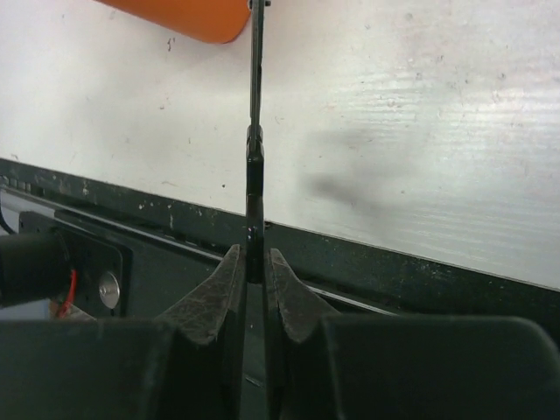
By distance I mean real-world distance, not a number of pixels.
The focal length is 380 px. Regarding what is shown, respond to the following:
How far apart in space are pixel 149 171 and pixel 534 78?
0.781ft

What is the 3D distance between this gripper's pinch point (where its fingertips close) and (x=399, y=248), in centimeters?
7.2

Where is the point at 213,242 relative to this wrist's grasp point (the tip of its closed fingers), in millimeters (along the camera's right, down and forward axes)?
(-35, 4, 107)

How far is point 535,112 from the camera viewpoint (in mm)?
148

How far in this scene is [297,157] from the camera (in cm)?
20.9

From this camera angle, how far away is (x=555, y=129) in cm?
14.5

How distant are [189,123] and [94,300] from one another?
7.23 inches

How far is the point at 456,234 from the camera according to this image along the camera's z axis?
0.543 feet

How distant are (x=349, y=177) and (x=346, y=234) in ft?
0.095

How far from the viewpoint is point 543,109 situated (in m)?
0.146

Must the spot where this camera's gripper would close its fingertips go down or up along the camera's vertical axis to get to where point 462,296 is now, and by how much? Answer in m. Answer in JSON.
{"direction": "down", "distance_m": 0.019}

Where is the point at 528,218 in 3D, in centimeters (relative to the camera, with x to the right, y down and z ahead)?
(9.6, 0.3, 15.1)

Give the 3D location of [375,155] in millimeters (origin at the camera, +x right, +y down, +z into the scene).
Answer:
(46, -26, 184)

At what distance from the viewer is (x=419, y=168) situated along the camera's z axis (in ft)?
0.568

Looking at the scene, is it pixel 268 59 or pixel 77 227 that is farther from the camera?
pixel 77 227

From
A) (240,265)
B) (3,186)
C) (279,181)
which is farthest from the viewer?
(3,186)

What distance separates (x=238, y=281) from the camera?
105 millimetres

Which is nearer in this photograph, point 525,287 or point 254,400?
point 525,287

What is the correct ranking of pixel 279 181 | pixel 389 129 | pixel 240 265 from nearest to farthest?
pixel 240 265 < pixel 389 129 < pixel 279 181

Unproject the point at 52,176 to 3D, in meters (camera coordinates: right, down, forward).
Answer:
(-0.247, -0.037, 0.397)

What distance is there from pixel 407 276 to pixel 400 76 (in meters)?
0.092

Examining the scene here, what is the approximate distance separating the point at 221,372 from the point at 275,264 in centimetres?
6.1

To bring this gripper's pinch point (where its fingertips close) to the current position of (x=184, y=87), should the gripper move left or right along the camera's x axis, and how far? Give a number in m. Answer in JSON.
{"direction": "left", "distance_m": 0.056}

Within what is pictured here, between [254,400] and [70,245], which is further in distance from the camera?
[70,245]

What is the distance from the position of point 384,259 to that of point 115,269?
0.717 ft

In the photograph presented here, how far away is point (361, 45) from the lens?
185 millimetres

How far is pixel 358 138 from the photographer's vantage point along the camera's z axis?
0.618 ft
